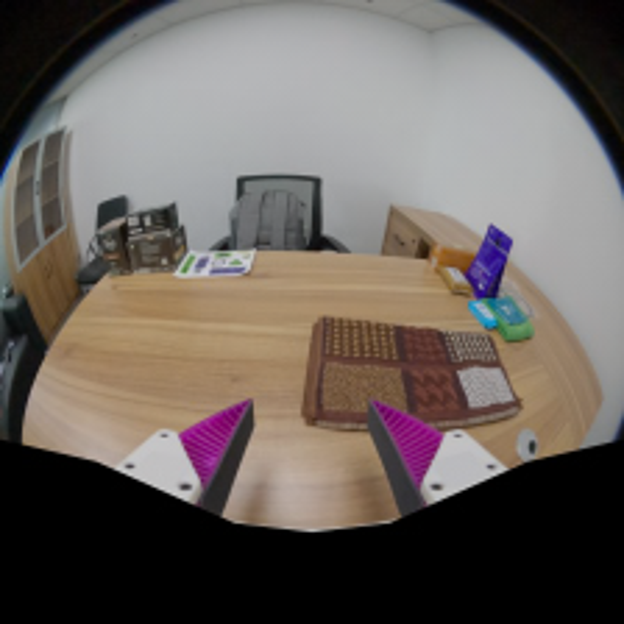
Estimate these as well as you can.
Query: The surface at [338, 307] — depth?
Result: 46.2 centimetres
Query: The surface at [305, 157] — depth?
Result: 136.5 centimetres
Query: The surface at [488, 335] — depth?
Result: 39.8 centimetres
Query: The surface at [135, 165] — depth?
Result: 114.3 centimetres
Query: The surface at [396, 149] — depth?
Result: 135.4 centimetres
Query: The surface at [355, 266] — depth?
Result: 60.3 centimetres
